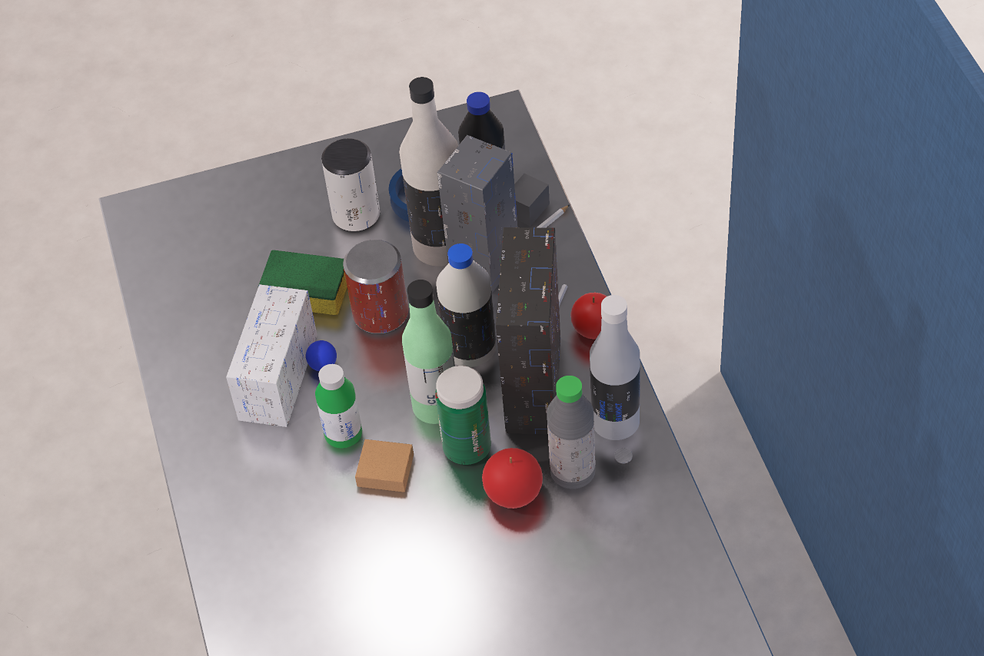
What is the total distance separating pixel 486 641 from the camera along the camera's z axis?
7.258ft

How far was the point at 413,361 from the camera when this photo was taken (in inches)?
90.97

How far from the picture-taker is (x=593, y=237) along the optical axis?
369.7 centimetres

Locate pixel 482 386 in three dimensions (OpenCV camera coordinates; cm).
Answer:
(-1.1, 7.0, 227.4)

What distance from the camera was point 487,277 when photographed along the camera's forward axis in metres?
2.37

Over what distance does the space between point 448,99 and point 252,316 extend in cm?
162.2

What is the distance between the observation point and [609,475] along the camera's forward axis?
2.34 m

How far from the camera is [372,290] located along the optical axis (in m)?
2.42

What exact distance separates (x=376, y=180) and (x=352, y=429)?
0.45 m

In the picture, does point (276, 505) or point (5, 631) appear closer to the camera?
point (276, 505)

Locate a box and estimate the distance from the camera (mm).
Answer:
(271, 356), 2369 mm

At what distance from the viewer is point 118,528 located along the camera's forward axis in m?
3.35

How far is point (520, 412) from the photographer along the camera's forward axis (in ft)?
7.72

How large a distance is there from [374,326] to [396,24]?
1.74 meters

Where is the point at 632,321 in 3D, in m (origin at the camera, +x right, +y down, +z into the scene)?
(0.261, -0.012, 3.566)

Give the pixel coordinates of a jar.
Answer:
(463,415)

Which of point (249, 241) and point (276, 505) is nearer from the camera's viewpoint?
point (276, 505)

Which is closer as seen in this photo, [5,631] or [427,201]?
[427,201]

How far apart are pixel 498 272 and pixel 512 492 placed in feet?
1.20
